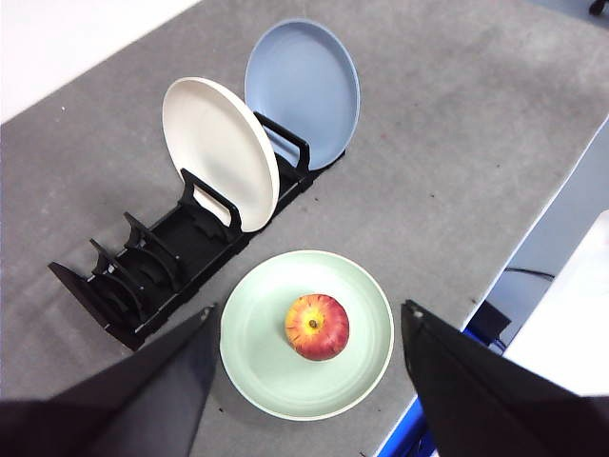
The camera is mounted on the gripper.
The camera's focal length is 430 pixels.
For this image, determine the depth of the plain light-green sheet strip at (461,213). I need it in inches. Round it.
No plain light-green sheet strip in view

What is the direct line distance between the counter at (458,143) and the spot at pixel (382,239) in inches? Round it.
8 inches

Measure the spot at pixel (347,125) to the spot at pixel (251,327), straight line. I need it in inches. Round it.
11 inches

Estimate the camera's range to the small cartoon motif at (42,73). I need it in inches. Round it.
No small cartoon motif in this image

